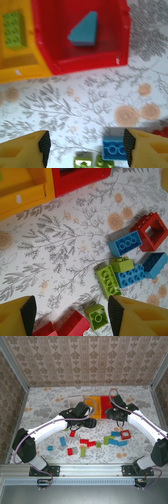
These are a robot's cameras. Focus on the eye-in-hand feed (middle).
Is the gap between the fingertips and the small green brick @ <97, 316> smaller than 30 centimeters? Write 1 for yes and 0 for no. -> 1
